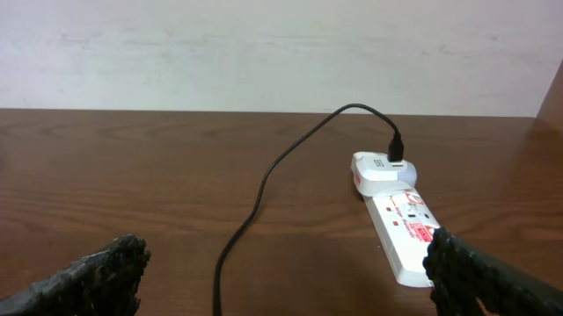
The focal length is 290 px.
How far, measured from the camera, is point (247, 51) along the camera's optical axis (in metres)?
0.555

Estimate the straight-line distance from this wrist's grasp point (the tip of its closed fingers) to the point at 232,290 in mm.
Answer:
192

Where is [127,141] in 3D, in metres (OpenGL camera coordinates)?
(-0.267, 0.026, -0.500)

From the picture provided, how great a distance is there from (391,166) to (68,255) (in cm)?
36.4

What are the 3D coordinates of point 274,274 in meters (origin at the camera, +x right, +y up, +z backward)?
(-0.005, -0.114, -0.275)

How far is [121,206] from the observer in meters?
0.357

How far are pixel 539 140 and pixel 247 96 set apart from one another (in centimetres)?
54.8

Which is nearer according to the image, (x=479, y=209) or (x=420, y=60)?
(x=479, y=209)

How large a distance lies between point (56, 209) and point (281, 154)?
31.1 cm

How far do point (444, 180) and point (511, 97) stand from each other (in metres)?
0.365

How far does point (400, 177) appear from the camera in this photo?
1.068 ft

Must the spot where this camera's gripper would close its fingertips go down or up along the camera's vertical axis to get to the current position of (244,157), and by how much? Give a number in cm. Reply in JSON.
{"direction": "up", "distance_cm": 3.3}

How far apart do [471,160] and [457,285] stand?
44.8 centimetres

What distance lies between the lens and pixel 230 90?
596 millimetres

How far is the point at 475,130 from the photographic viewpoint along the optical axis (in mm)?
541

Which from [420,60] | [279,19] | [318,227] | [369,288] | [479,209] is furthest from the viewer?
[420,60]

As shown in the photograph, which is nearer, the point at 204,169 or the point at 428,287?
the point at 428,287

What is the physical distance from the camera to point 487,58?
1.843 ft

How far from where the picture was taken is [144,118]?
585 mm

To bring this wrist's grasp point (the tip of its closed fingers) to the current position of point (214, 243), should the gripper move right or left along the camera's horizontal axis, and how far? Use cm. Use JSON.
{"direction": "left", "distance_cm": 6.9}

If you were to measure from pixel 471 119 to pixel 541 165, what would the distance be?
0.556 ft

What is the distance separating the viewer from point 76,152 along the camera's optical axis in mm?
471

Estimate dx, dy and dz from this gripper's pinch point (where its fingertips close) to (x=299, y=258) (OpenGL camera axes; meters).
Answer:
(0.021, -0.069, -0.195)

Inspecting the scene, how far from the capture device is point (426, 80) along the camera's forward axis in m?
0.585

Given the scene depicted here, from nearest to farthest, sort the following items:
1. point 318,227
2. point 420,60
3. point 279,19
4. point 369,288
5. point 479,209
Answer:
point 369,288 → point 318,227 → point 479,209 → point 279,19 → point 420,60

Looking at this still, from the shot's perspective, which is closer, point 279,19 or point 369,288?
point 369,288

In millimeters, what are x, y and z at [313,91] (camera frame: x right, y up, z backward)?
(73, 136, -597)
